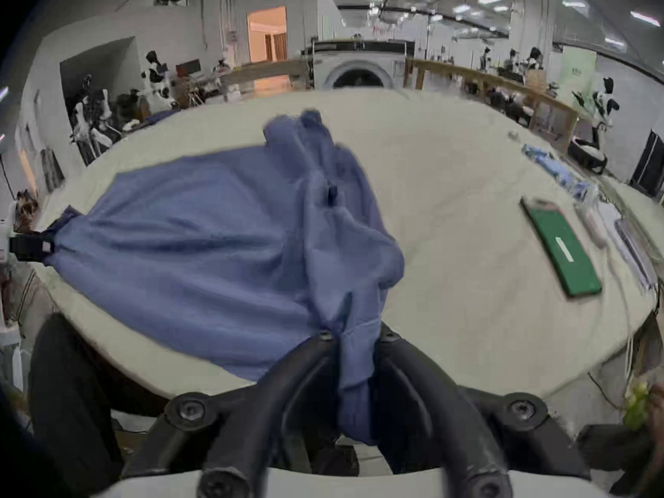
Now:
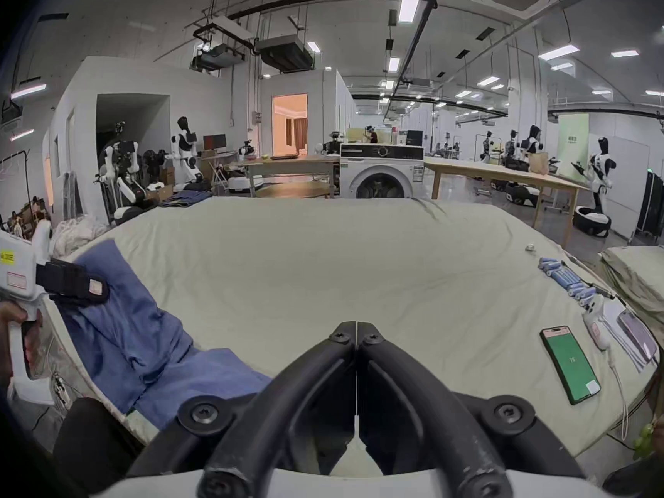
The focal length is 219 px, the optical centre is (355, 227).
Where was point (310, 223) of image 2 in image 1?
[271, 107]
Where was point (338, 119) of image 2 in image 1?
[320, 28]
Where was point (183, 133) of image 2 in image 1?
[153, 66]
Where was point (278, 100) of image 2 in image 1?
[254, 17]
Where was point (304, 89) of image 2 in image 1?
[281, 2]
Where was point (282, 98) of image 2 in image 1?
[258, 15]
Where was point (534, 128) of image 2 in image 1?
[535, 50]
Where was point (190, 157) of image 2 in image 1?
[163, 87]
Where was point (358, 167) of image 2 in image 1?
[333, 63]
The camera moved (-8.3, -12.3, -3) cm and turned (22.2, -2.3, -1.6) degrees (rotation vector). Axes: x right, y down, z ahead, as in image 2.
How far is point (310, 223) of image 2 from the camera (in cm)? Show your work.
Match in image 1: (271, 107)
Lens distortion: too large to triangulate
Estimated depth ≈ 78.0 cm
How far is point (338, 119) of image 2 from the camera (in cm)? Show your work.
Match in image 1: (320, 28)
Lens distortion: too large to triangulate
Estimated depth ≈ 605.3 cm
